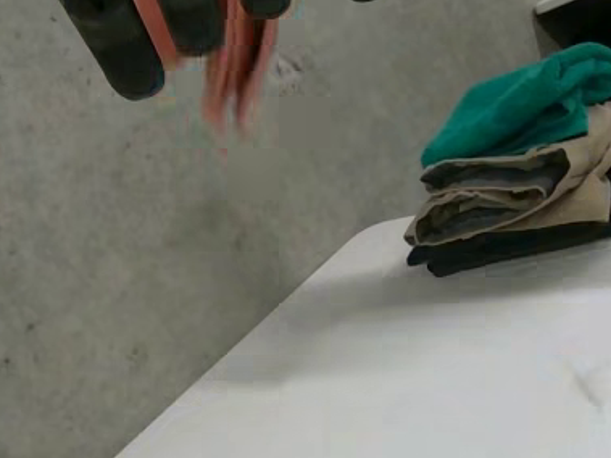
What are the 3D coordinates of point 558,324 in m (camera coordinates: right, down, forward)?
(0.211, 0.080, 0.506)

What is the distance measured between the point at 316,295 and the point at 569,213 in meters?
0.38

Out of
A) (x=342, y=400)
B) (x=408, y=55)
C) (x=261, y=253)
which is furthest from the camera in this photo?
(x=408, y=55)

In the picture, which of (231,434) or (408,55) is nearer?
(231,434)

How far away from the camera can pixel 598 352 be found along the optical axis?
1.472 feet

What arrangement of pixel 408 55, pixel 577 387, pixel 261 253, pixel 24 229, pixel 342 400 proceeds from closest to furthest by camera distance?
pixel 577 387 < pixel 342 400 < pixel 24 229 < pixel 261 253 < pixel 408 55

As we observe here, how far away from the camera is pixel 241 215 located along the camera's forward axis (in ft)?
2.91

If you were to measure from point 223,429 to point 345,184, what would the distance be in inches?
20.03

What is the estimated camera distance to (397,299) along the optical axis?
712 mm

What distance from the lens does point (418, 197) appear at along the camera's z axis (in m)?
1.18

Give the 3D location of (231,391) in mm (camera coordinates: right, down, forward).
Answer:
(-81, 180, 717)

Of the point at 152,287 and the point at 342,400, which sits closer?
the point at 342,400

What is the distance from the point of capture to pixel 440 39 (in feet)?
4.32

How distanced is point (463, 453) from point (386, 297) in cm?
31.5

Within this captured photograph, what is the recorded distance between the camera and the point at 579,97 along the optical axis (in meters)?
0.61

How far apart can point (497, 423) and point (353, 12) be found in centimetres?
86.7

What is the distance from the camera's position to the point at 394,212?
1.12 metres

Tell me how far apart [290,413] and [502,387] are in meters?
0.21

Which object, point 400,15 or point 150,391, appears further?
point 400,15

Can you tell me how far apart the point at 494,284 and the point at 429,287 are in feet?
0.29

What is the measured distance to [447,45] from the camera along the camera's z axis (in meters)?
1.33

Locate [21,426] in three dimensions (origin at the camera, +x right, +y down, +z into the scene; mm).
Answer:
(-279, 197, 663)

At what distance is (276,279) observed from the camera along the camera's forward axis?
91.3 centimetres
